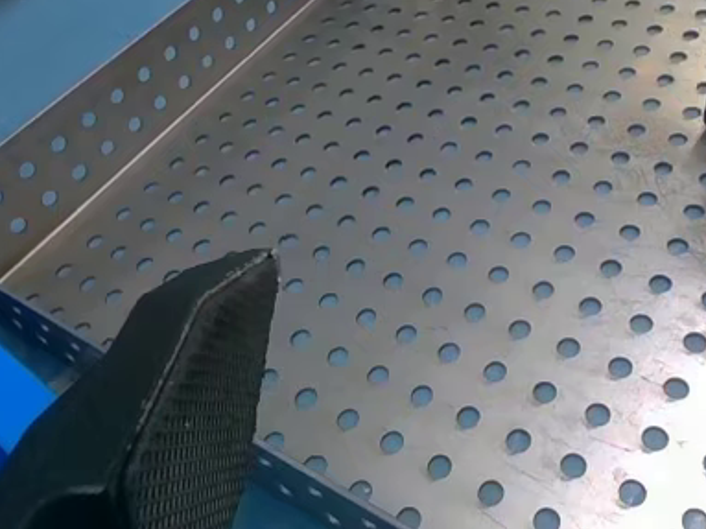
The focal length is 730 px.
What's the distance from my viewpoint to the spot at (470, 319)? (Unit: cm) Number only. 21.3
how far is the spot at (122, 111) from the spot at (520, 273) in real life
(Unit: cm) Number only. 18.0
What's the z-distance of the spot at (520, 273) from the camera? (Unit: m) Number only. 0.217
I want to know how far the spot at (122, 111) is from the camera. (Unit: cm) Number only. 30.2
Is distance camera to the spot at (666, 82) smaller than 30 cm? Yes.
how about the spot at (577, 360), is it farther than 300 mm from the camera No.
